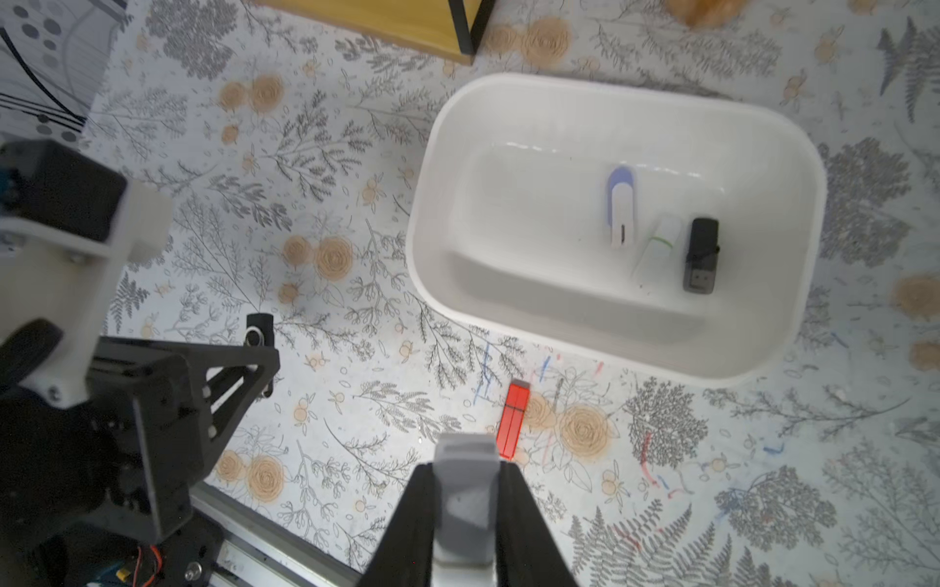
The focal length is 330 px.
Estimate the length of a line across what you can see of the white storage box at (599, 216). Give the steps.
True span: about 24.8 cm
Edge pixels: (419, 175), (815, 266)
Apparent span = sqrt((815 - 419)^2 + (266 - 175)^2) = 406 px
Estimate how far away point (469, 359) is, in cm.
28.6
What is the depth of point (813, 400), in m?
0.241
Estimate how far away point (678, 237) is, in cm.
26.1
